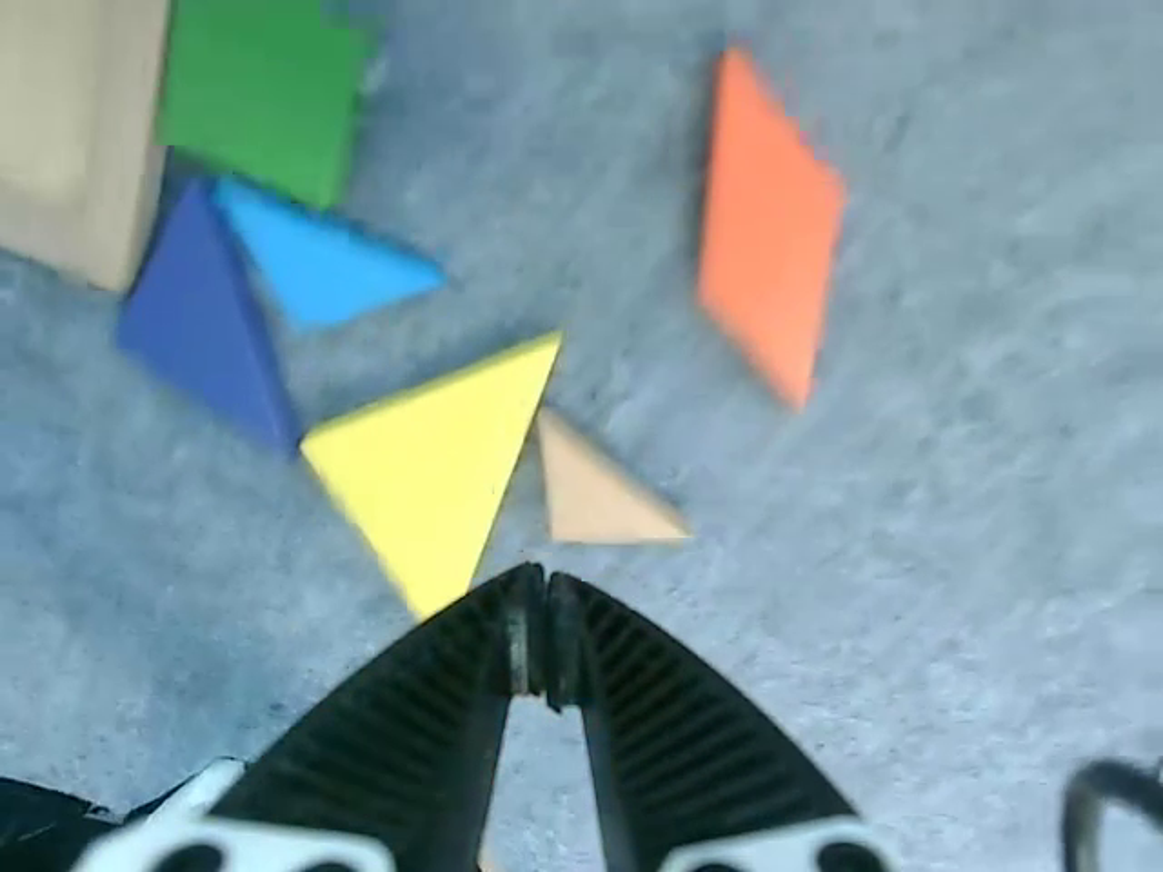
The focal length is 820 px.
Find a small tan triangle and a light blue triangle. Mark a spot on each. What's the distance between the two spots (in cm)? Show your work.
Small tan triangle: at (591, 496), depth ≈ 19.5 cm
Light blue triangle: at (318, 264), depth ≈ 17.6 cm
Difference across the image ≈ 7.7 cm
Depth difference = 19.5 - 17.6 = 1.9 cm
Total distance = √(difference across the image² + depth difference²) = √(7.7² + 1.9²) = 7.9 cm
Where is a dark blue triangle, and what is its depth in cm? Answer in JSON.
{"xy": [197, 318], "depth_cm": 18.3}
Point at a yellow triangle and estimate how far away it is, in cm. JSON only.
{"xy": [438, 464], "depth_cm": 19.6}
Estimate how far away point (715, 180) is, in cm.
16.2
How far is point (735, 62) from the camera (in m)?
0.154
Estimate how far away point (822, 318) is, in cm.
18.1
